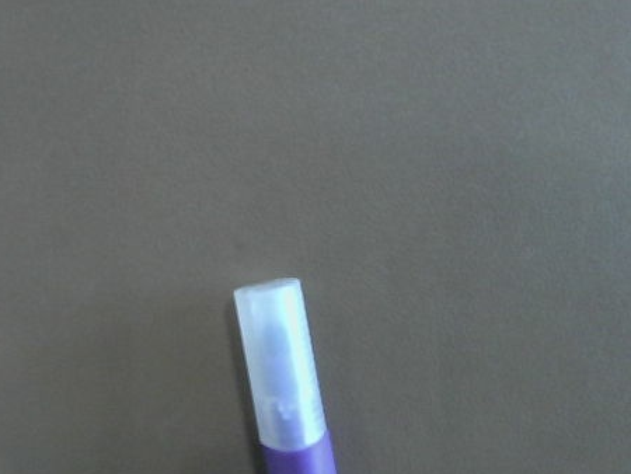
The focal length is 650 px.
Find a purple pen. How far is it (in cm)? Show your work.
Location: (293, 435)
Endpoints: (257, 418), (322, 406)
Size in the image = sqrt((322 - 257)**2 + (418 - 406)**2) = 66 px
Real size ~ 1.5 cm
Depth = focal length * real size / size in the image = 650 * 1.5 / 66 = 14.8 cm
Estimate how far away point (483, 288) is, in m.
0.156
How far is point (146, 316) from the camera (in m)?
0.157
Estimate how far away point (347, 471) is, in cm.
15.6
